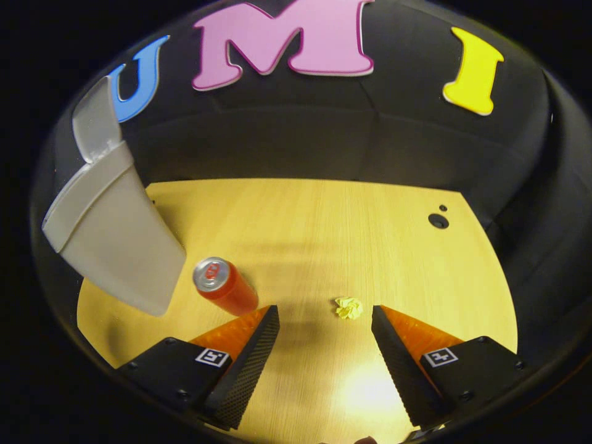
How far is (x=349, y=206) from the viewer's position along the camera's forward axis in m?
0.435

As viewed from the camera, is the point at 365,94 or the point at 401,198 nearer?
the point at 365,94

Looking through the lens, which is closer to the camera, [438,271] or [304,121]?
[438,271]

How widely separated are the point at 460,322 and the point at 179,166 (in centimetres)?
81.0

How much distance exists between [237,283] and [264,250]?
5.55 inches

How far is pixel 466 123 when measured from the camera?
0.257 metres

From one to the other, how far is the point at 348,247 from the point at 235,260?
8.33 inches

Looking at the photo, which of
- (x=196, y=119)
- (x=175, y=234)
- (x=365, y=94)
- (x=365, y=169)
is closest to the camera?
(x=365, y=94)

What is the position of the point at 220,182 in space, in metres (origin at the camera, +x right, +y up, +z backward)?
(-0.230, 0.134, -0.552)

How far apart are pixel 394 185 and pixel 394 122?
219mm

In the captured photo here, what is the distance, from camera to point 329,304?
27.3 centimetres

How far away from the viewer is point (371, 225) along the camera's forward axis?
1.269ft

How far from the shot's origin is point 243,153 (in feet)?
1.500

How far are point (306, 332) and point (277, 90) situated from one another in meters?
0.473

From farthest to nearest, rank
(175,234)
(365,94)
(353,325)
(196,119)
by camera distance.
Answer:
(175,234)
(196,119)
(365,94)
(353,325)

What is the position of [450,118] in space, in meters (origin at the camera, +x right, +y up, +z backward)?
(0.322, 0.262, -0.266)

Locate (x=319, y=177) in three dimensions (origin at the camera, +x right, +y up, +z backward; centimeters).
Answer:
(6.2, 13.6, -50.9)

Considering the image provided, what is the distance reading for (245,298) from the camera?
0.796ft

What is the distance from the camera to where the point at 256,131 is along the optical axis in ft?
1.285

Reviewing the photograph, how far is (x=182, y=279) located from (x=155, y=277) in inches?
2.77

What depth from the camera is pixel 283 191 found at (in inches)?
19.38

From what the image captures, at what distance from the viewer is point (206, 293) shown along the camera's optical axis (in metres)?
0.200

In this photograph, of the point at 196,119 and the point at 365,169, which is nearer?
the point at 196,119
